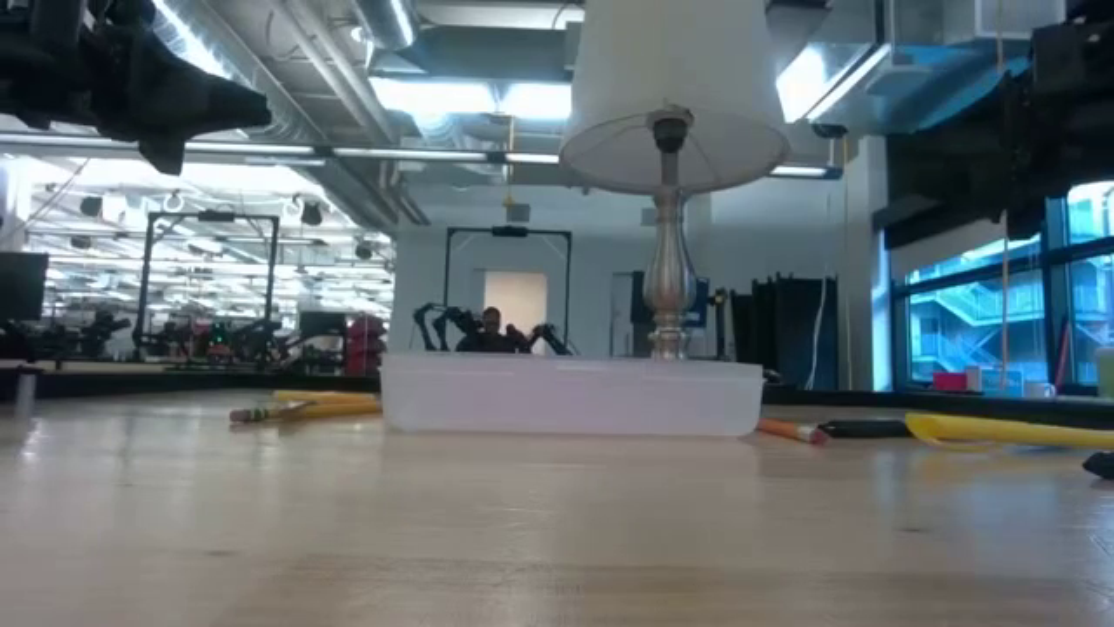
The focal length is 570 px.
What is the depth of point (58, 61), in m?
0.303
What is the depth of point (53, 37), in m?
0.296
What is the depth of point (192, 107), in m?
0.377
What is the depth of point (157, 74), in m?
0.374
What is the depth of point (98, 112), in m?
0.368
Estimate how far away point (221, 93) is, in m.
0.389
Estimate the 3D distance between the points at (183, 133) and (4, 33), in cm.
10.1
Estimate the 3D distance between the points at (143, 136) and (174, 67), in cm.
7.3
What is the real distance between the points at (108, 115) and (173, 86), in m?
0.051
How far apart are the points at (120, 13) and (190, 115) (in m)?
0.089
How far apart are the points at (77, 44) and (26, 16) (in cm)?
10.3
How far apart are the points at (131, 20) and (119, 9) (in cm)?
1.7
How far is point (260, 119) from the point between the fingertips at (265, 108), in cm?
1.0
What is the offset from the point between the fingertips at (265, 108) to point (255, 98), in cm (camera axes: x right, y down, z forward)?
0.0, -0.2, -1.4
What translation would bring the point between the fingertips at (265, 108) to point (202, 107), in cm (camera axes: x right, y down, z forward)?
-2.5, 1.1, -3.3
